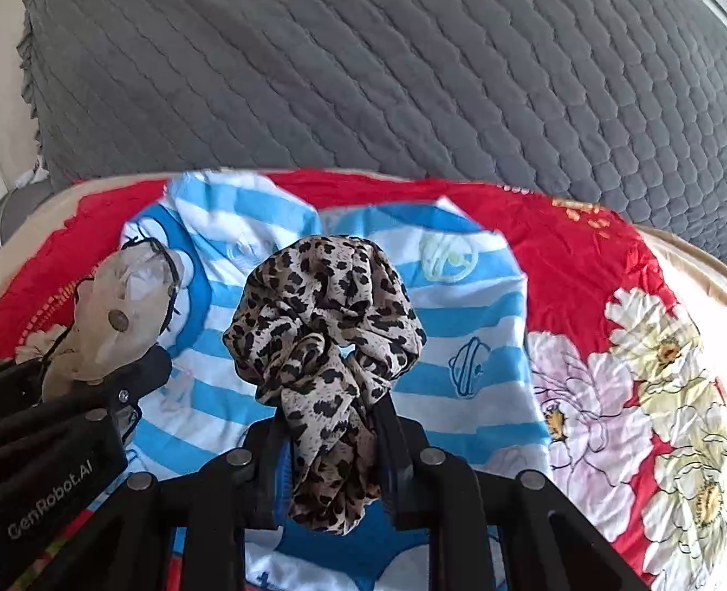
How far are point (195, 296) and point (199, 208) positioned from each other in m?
0.08

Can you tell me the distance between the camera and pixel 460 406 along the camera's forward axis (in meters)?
0.19

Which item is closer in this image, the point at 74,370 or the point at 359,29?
the point at 74,370

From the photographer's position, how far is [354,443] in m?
0.09

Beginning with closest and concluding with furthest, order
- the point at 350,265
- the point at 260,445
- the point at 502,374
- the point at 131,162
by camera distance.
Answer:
the point at 260,445 → the point at 350,265 → the point at 502,374 → the point at 131,162

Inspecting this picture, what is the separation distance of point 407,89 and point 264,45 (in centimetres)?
20.2

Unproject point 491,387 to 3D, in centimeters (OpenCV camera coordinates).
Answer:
(7.2, 5.0, 17.1)

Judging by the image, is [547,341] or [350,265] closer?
[350,265]

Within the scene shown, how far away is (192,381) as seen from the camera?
0.658 feet

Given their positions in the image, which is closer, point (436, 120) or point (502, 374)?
point (502, 374)

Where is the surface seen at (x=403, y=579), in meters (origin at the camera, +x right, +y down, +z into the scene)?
(0.023, 0.137, 0.117)

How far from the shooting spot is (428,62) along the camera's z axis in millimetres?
351

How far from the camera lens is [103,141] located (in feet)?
1.35

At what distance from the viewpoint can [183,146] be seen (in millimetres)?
433

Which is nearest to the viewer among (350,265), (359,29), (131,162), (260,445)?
(260,445)

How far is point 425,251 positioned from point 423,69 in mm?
310

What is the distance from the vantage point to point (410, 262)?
0.21 m

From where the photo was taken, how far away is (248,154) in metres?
0.44

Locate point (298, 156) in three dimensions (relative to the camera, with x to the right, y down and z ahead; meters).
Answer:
(-0.091, -0.202, 0.445)

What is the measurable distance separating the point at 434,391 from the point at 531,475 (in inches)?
5.41

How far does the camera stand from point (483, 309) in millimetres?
212

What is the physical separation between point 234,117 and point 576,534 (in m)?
0.53

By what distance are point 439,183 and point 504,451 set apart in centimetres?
31.9
